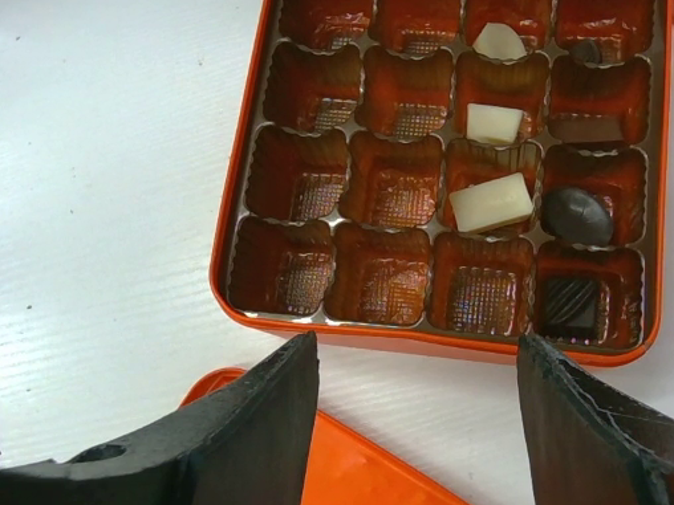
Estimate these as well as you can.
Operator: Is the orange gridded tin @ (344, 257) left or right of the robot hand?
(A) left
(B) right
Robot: A
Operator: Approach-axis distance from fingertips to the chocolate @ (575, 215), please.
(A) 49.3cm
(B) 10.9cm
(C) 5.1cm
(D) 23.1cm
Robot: B
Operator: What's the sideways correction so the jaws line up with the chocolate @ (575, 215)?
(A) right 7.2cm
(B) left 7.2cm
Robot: A
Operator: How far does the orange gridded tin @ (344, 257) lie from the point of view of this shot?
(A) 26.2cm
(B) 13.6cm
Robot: A
